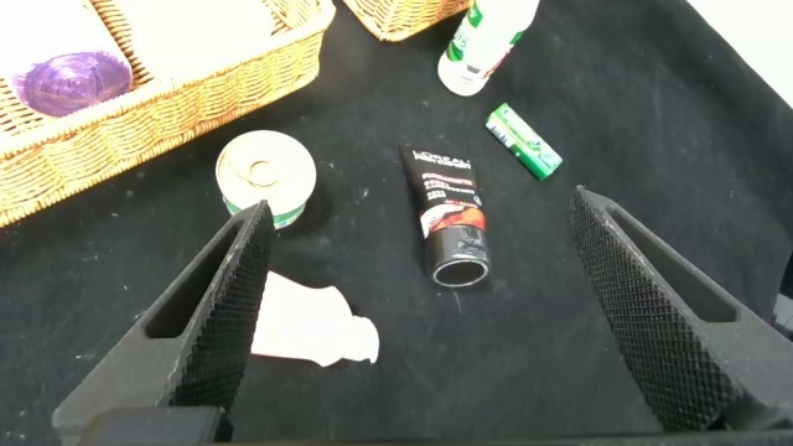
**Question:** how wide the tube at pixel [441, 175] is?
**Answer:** 0.050m

